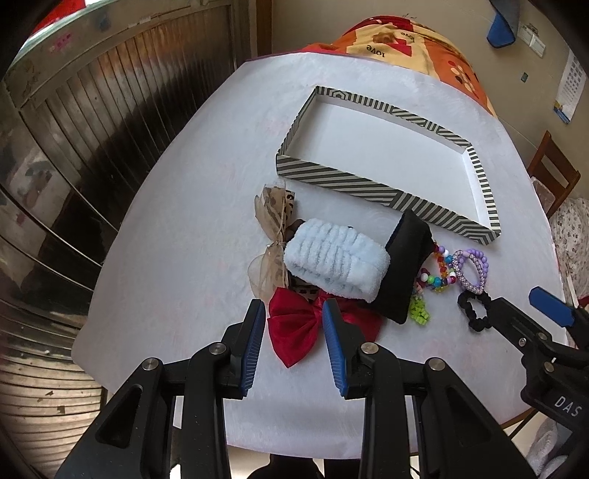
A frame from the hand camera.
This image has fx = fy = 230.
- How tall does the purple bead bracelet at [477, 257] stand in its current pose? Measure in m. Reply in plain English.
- It's 0.022 meters tall.
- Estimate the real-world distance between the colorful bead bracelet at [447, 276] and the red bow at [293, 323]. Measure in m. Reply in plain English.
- Somewhere around 0.191 meters.
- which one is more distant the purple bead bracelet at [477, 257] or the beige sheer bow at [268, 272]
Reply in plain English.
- That's the purple bead bracelet.
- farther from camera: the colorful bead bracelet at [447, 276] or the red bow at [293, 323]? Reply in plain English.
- The colorful bead bracelet is further.
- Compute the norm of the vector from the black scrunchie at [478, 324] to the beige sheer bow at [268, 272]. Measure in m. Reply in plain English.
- It's about 0.251 meters.
